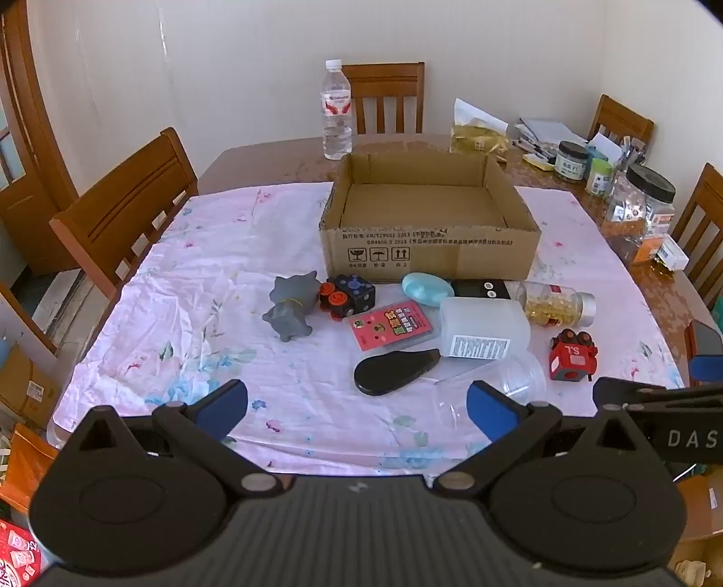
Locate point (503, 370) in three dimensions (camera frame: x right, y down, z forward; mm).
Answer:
(138, 64, 296)

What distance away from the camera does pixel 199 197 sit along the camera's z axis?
1.967 feet

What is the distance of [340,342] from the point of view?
34.7 cm

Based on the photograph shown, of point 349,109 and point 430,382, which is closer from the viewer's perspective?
point 430,382

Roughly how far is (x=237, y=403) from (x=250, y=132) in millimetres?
1543

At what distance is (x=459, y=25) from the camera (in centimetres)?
99.0

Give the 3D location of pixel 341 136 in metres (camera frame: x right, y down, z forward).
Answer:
(-0.035, -0.352, 0.645)

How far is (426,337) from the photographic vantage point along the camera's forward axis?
342mm

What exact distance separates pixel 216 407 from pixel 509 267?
0.361 metres

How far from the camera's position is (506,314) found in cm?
30.0

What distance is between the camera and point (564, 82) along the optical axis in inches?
43.56

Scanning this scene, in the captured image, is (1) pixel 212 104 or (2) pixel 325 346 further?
(1) pixel 212 104

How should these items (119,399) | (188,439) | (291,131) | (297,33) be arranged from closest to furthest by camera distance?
1. (188,439)
2. (119,399)
3. (297,33)
4. (291,131)

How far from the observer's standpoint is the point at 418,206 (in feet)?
1.651

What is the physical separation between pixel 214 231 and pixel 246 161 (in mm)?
311

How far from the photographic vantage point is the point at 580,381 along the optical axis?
0.946 ft

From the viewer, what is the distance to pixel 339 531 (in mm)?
45

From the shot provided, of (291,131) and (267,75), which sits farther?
(291,131)

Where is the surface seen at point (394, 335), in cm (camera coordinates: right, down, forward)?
(3.6, 3.2, 33.7)

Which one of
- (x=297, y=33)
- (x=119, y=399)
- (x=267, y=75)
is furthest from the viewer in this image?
(x=267, y=75)

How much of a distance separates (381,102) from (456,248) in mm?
1173

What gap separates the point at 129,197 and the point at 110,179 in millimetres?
60

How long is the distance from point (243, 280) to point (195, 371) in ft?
0.460
